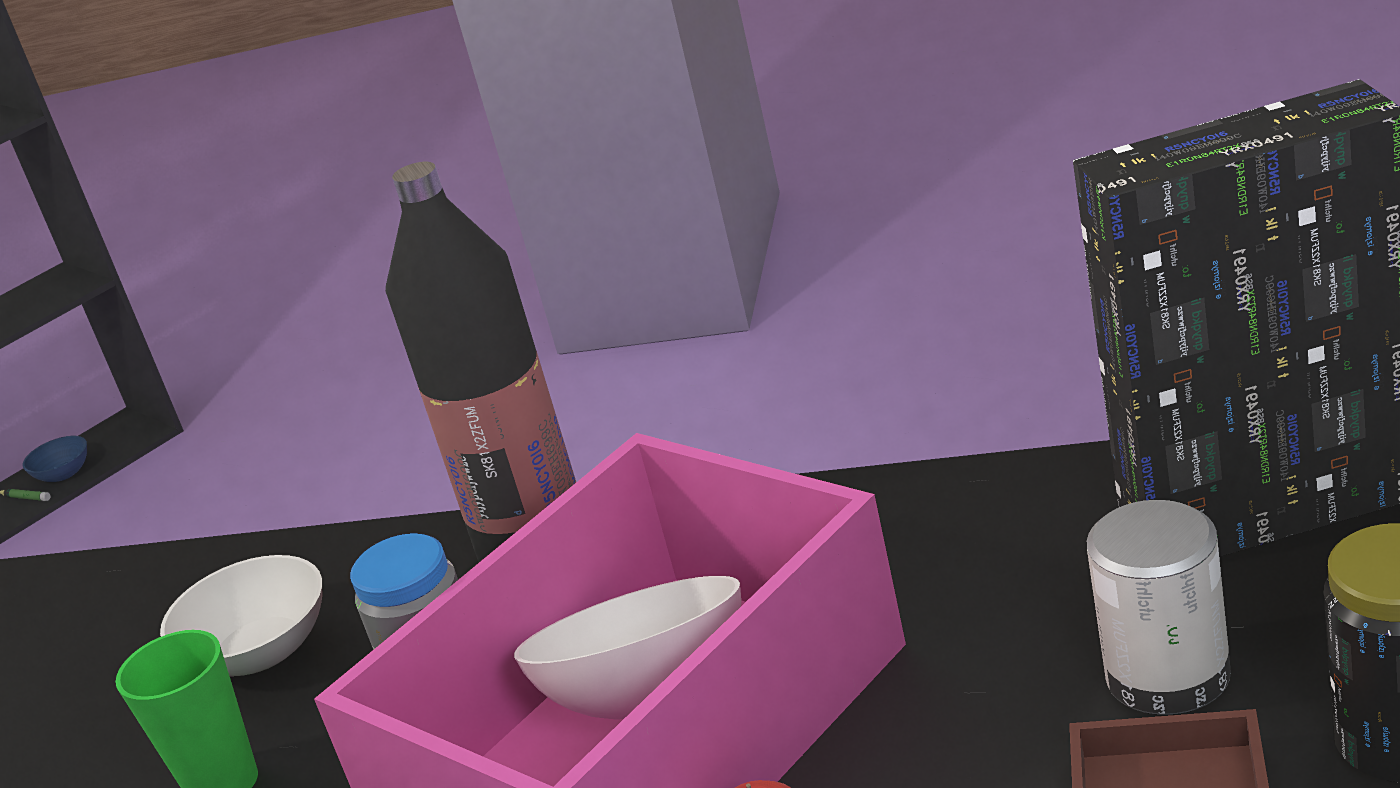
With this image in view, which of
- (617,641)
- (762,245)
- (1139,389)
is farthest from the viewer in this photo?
(762,245)

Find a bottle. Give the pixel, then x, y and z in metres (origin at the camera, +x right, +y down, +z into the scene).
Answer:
(474,363), at (-0.155, -0.021, 1.320)

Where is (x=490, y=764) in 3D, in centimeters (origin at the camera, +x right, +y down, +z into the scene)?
(-11.4, 20.2, 104.8)

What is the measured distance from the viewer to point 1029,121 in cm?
335.3

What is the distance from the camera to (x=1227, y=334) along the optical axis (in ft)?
3.848

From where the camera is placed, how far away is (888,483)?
1.411 meters

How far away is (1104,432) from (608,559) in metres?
1.324

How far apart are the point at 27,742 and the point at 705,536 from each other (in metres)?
0.511

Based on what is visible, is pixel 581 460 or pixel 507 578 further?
pixel 581 460

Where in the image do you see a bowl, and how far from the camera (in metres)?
[252,610], 1.434 metres

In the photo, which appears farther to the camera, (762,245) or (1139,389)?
(762,245)

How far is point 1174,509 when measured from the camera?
112.5 cm

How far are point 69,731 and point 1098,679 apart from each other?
72.4cm

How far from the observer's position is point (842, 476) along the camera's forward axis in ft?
4.697

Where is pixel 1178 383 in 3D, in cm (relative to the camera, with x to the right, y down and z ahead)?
(29.5, -0.6, 118.4)

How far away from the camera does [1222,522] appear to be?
124.1 centimetres

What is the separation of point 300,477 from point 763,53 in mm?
1529

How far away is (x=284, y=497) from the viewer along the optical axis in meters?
2.806

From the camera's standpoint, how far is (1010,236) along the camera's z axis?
300.4 centimetres
